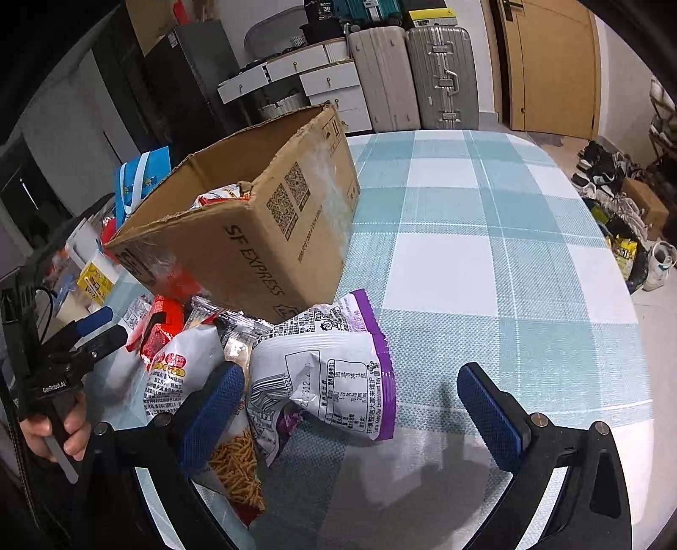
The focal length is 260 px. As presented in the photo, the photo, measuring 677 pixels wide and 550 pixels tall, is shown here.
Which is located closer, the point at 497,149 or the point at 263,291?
the point at 263,291

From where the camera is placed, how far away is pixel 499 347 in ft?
0.476

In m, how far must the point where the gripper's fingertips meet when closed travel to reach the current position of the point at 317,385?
0.021

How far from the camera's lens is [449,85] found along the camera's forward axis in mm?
1086

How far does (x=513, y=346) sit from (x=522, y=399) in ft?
0.120

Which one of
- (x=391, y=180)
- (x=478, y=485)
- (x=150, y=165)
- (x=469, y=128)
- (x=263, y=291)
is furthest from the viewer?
(x=469, y=128)

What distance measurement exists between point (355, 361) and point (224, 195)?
0.227 m

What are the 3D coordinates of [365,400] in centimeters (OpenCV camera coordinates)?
(0.7, 5.2, 11.9)

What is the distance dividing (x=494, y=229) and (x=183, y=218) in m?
0.241

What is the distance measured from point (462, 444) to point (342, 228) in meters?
0.183

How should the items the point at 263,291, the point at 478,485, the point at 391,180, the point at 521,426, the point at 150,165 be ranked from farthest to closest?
the point at 150,165, the point at 391,180, the point at 263,291, the point at 478,485, the point at 521,426

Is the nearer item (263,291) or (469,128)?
(263,291)

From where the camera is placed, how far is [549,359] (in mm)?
128

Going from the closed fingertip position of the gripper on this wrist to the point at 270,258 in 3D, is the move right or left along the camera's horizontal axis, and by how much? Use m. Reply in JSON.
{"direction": "left", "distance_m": 0.042}

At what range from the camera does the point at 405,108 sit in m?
1.319

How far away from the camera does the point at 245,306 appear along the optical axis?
18.1cm

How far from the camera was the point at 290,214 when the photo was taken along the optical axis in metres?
0.135

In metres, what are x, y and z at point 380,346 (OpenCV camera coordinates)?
(0.016, 0.029, 0.138)

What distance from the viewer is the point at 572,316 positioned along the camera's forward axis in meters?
0.138

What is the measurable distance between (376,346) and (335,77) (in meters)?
1.788

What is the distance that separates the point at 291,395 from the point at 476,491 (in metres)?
0.115

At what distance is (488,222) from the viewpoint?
21.3 cm

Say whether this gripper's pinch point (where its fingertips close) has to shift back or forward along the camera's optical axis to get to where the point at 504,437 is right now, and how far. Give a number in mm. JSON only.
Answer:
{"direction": "back", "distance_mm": 65}

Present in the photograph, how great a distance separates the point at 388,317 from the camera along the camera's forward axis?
0.182m

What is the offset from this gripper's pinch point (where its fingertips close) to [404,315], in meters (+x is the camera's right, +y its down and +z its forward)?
(0.036, -0.021, 0.050)

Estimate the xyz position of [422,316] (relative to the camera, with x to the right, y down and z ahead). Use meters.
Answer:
(0.050, 0.016, 0.175)

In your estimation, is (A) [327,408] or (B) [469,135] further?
(B) [469,135]
